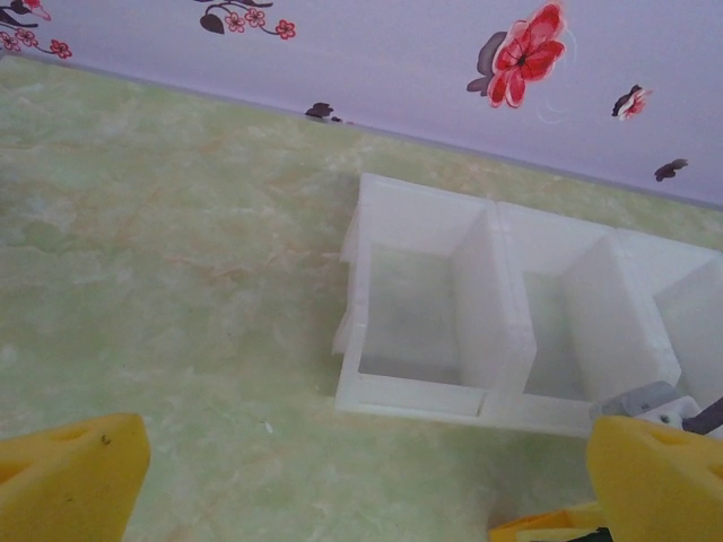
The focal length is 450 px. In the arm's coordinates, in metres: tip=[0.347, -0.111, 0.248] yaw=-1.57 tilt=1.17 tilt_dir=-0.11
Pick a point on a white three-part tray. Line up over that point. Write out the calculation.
White three-part tray: pixel (495, 315)
Where the gripper would land: (267, 534)
Offset right in the image: about 0.143 m
Offset up in the image: about 0.142 m
Image right, in the arm's axes = (cos(yaw), sin(yaw)) = (cos(-1.57), sin(-1.57)) = (0.001, -1.000)
Image up, in the arm's axes = (-sin(yaw), cos(yaw)) = (1.000, 0.001)
Move = offset right * image right + offset up * image up = 0.143 * (0.001, -1.000) + 0.142 * (1.000, 0.001) = (0.142, -0.143) m
Target = tip + move = (0.347, -0.111) + (0.142, -0.143) = (0.489, -0.254) m
Distance to move = sqrt(0.142^2 + (-0.143)^2) = 0.202 m
Lined up already (within 0.02 m)? 0.202 >= 0.02, so no
